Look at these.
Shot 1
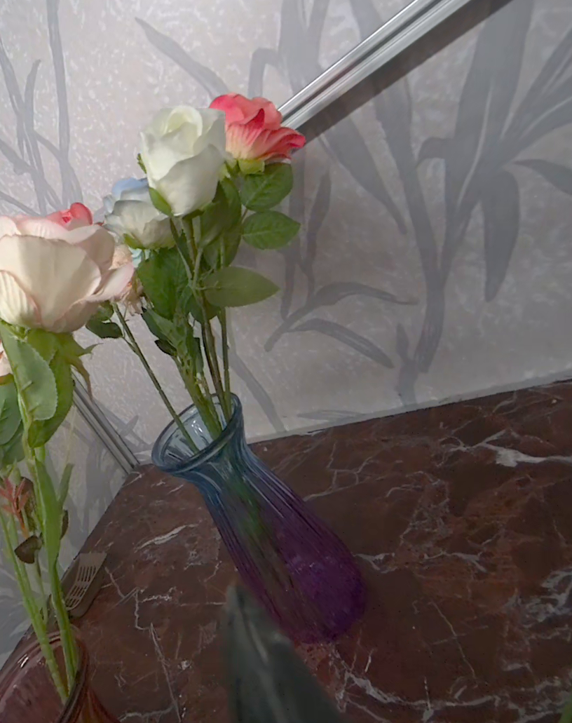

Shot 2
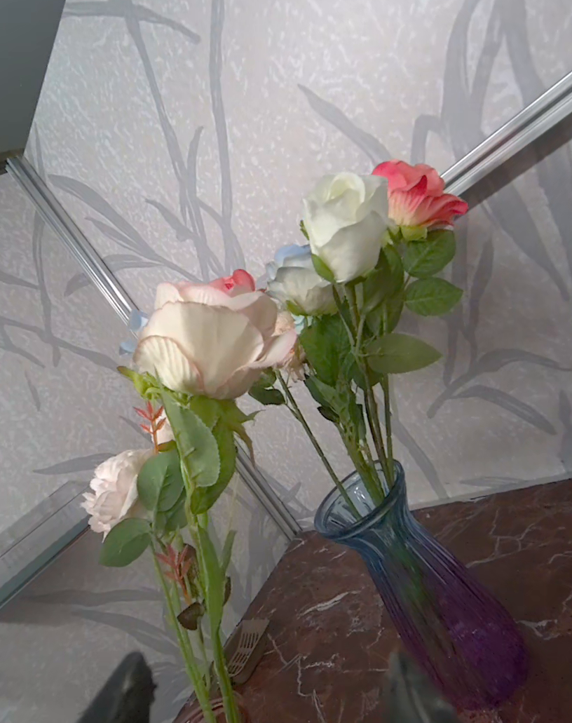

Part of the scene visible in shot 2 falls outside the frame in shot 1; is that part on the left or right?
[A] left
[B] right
[A]
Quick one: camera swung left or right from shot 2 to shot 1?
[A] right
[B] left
[A]
